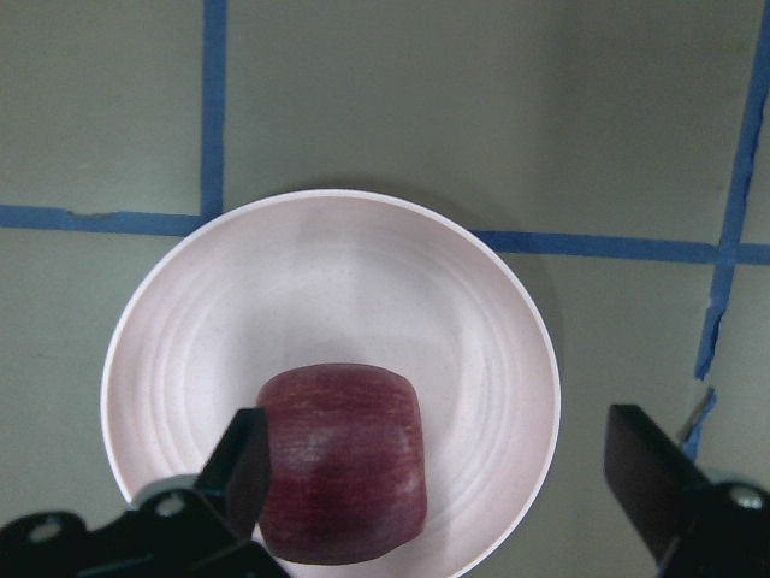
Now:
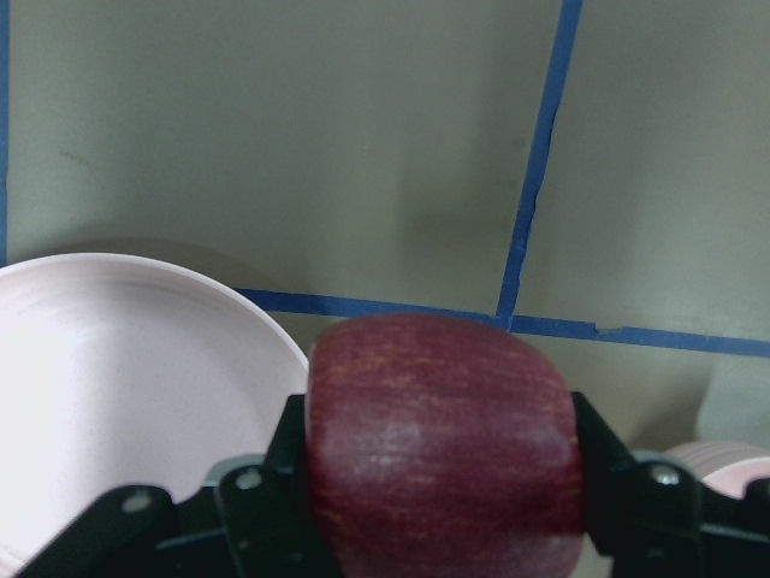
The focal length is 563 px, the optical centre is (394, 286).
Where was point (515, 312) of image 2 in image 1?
[742, 240]
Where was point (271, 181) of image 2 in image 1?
[474, 111]
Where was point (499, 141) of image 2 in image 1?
[721, 44]
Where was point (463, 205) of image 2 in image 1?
[681, 120]
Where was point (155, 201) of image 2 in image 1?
[359, 142]
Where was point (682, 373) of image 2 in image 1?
out of view
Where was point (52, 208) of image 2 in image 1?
[261, 157]
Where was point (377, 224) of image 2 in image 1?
[586, 149]
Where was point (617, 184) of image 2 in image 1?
out of view
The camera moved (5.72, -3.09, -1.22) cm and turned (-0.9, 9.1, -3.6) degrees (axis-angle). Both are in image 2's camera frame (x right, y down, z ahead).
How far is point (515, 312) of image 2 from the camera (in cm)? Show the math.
Same point in image 1: (742, 240)
Lens distortion: small
Without the rotation = (742, 240) rotated by (0.9, -9.1, 3.6) degrees = (631, 253)
Parallax in x = 631 - 515 = 116 px
Pixels from centre = 631 - 394 = 237 px
Depth = (focal length × move right - pixels from centre × move ahead) / parallax = (563 × 5.72 - 237 × (-1.22)) / 116 = (3220.36 - (-289.14)) / 116 = 3509.5 / 116 = 30.3 cm
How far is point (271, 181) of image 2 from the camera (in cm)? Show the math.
Same point in image 1: (474, 111)
Lens distortion: small
Without the rotation = (474, 111) rotated by (0.9, -9.1, 3.6) degrees = (395, 106)
Parallax in x = 395 - 271 = 124 px
Pixels from centre = 395 - 394 = 1 px
Depth = (focal length × move right - pixels from centre × move ahead) / parallax = (563 × 5.72 - 1 × (-1.22)) / 124 = (3220.36 - (-1.22)) / 124 = 3221.58 / 124 = 26.0 cm
